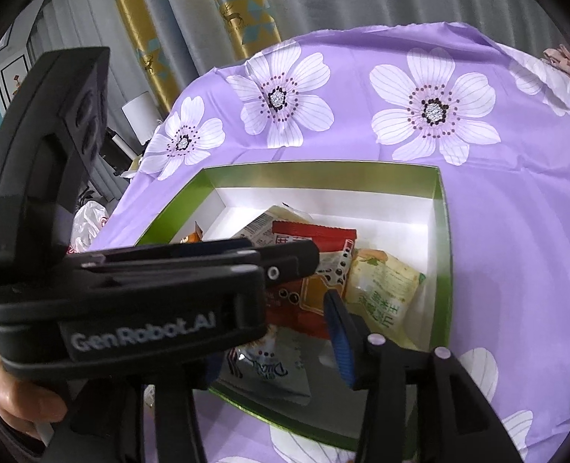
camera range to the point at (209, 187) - 29 centimetres
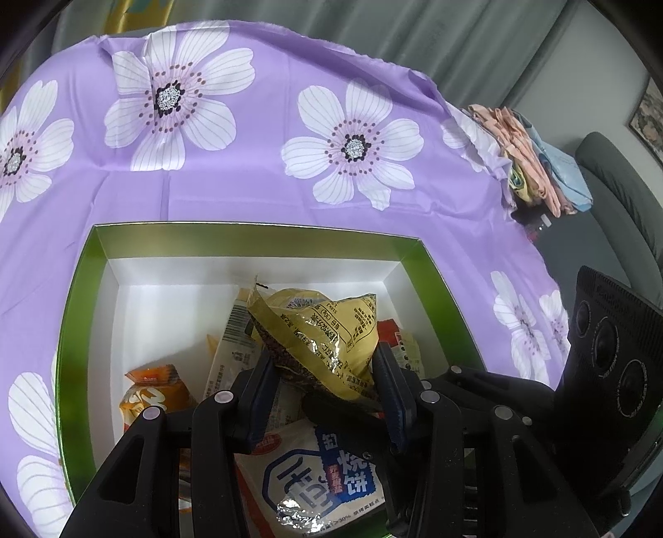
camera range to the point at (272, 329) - 9 centimetres
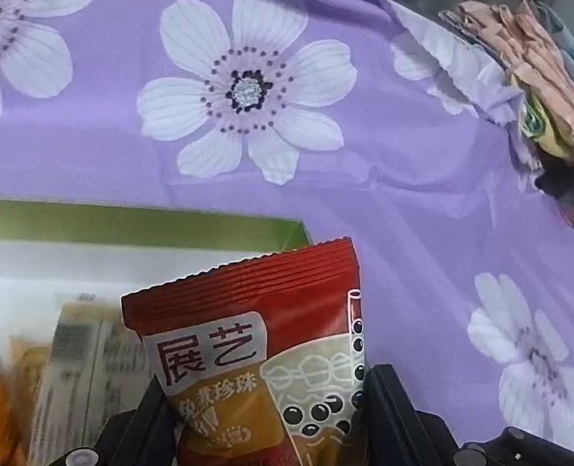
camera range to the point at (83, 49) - 38 centimetres
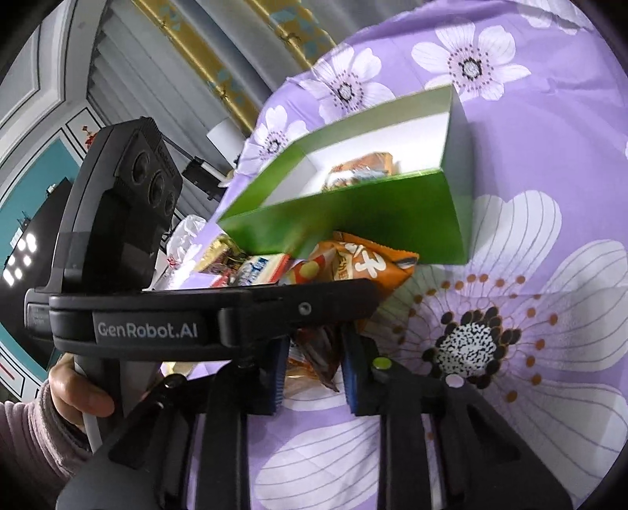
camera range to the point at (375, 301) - 10 centimetres
